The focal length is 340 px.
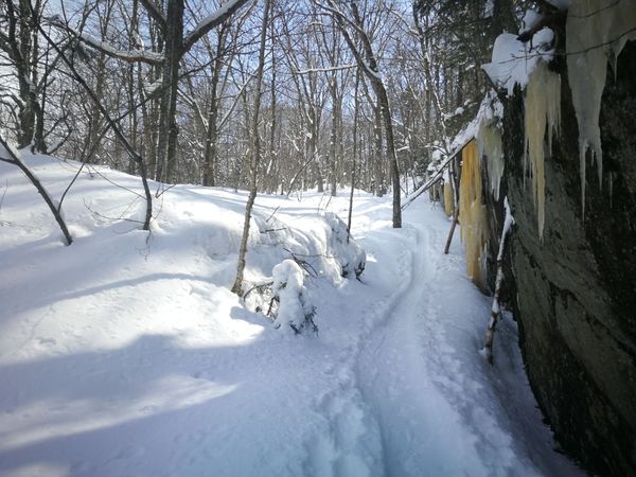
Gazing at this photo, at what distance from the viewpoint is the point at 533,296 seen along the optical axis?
409 cm

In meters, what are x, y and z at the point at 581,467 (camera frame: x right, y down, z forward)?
(2.44, 2.13, 3.14)

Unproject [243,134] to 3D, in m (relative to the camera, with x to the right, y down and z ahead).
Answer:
(-5.42, -7.57, 24.56)

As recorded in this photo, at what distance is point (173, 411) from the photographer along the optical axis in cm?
262

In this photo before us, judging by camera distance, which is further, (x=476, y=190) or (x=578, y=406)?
(x=476, y=190)

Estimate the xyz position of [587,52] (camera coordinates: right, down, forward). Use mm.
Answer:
(1859, -1282, 2334)

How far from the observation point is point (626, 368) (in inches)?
96.9

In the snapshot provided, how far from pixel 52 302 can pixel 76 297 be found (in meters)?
0.19

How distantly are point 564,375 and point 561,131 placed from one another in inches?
93.7

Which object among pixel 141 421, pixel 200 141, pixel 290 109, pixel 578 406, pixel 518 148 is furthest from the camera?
pixel 290 109

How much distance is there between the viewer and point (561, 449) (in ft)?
11.2

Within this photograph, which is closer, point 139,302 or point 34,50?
point 139,302

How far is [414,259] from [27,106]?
28.2 ft

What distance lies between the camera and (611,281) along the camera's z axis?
2512 mm

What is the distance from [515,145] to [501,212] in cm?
200

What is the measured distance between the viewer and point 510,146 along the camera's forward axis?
13.8ft

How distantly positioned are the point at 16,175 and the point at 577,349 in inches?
272

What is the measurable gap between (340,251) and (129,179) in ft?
13.1

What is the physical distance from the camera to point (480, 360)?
454cm

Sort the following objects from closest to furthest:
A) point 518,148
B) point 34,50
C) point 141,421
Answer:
point 141,421 → point 518,148 → point 34,50

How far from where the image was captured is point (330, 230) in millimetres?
7020

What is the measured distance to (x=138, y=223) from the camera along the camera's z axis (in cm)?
438

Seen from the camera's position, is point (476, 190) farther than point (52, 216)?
Yes
